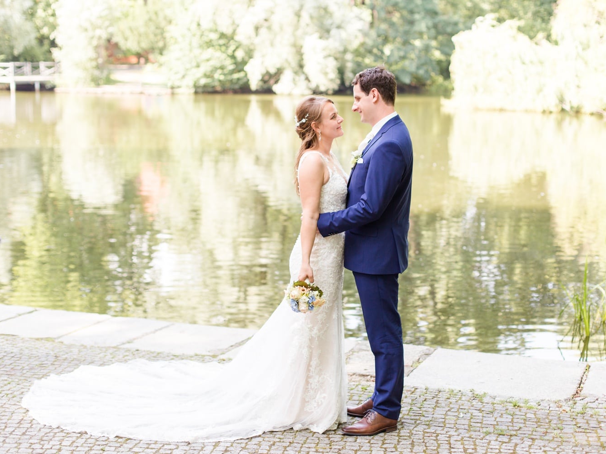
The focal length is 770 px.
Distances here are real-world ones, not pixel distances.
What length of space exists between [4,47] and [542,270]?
116 ft

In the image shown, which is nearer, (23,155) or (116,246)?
(116,246)

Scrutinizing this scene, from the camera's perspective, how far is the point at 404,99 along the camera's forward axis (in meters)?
37.3

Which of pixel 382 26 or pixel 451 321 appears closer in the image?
pixel 451 321

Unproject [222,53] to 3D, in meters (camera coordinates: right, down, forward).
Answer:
(-4.29, -9.32, 41.32)

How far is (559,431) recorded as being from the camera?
358 cm

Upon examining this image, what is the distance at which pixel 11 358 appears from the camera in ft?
15.5

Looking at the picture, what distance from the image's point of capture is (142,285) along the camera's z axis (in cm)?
806

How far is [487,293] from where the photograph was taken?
7905 mm

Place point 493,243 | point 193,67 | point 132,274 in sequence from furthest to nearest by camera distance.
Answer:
point 193,67, point 493,243, point 132,274

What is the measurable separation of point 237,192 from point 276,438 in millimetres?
10181

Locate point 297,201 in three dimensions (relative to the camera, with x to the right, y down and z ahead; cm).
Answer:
(-10, -42, 1286)

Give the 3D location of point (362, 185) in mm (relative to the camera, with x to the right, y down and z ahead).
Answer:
(274, -191, 3572)

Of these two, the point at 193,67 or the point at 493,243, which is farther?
the point at 193,67

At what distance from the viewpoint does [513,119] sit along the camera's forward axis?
2731 centimetres

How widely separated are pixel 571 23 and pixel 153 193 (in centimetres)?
1997

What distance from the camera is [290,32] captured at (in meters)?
37.4

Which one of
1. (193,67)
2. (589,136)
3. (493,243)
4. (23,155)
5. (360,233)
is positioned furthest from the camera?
(193,67)

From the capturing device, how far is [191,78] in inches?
1632

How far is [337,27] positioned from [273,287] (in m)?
31.9

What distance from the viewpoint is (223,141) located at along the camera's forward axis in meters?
20.5

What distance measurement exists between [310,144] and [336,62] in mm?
35088

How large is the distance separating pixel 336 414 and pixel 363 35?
38.3 m
